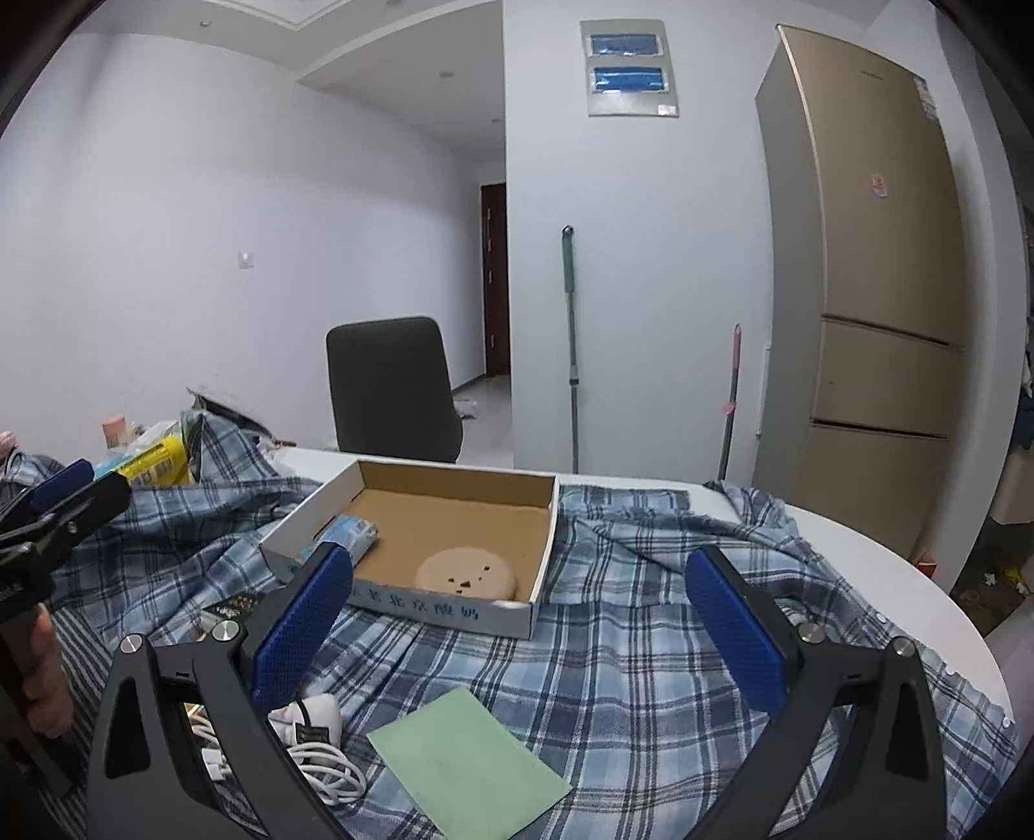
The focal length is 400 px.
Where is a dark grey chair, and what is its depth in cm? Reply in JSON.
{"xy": [391, 388], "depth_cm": 112.3}
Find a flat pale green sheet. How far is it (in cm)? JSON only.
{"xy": [469, 769], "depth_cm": 15.5}
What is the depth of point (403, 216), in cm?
265.6
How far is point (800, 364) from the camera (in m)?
0.847
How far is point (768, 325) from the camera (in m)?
1.130
